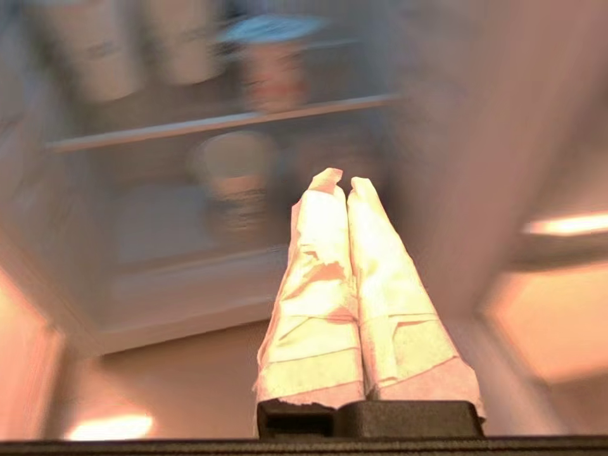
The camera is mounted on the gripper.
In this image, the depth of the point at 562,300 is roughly 45.5 centimeters.
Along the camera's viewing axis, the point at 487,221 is 29.4 centimeters out.
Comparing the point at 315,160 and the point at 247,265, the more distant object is the point at 247,265.
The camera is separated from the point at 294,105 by 34.0 centimeters.
